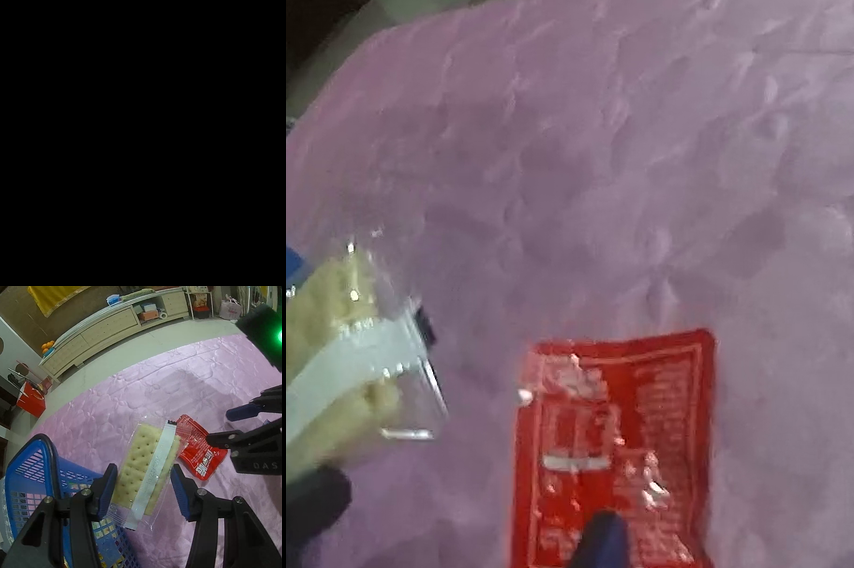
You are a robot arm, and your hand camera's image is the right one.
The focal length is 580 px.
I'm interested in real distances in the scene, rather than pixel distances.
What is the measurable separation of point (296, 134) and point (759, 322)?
1.588 ft

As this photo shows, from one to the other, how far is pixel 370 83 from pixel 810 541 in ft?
1.444

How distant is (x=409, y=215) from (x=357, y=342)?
17.5 centimetres

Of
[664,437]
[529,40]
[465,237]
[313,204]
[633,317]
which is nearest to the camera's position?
[664,437]

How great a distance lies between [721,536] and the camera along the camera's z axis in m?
0.129

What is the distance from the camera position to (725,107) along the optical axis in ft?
0.659

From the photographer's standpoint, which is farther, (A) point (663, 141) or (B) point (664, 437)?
(A) point (663, 141)

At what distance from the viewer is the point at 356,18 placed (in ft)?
8.366

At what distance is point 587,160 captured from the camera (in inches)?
8.85

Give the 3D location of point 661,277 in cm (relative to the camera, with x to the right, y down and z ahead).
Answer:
(2.8, -0.2, 17.8)

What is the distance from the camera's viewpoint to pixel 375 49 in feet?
1.552

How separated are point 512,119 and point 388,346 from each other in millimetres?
179

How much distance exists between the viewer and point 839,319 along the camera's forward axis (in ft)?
0.458

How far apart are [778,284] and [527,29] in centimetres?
23.9

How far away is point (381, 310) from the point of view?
124 mm

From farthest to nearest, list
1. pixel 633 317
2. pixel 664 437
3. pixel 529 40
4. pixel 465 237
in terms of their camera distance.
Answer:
pixel 529 40, pixel 465 237, pixel 633 317, pixel 664 437

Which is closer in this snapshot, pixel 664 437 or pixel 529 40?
pixel 664 437

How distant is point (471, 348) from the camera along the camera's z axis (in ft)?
0.686

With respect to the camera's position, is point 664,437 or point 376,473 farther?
point 376,473

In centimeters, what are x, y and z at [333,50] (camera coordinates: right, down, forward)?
(-119.7, -111.6, 243.5)

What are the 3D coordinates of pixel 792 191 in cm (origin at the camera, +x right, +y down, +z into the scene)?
(6.7, -3.0, 16.7)

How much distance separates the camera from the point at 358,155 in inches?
14.18

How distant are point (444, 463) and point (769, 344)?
11.7 centimetres
